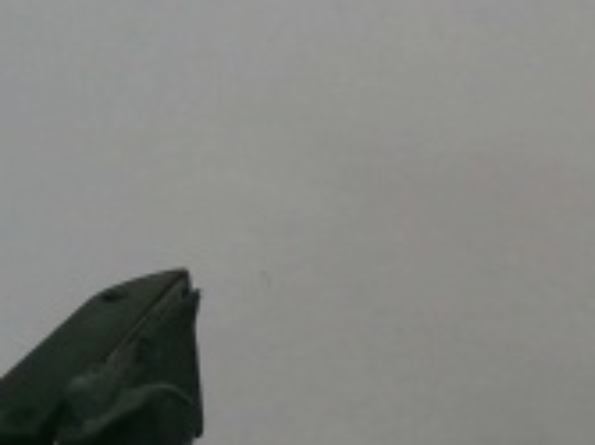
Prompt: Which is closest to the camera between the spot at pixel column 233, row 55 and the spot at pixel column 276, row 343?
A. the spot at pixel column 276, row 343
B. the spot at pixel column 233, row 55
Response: A. the spot at pixel column 276, row 343

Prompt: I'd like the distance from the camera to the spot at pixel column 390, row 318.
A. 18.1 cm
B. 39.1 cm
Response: A. 18.1 cm

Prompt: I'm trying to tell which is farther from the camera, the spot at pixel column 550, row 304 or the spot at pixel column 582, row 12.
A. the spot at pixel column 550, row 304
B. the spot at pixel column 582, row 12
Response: B. the spot at pixel column 582, row 12

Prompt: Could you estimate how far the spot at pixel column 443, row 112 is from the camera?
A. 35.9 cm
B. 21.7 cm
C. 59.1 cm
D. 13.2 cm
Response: B. 21.7 cm

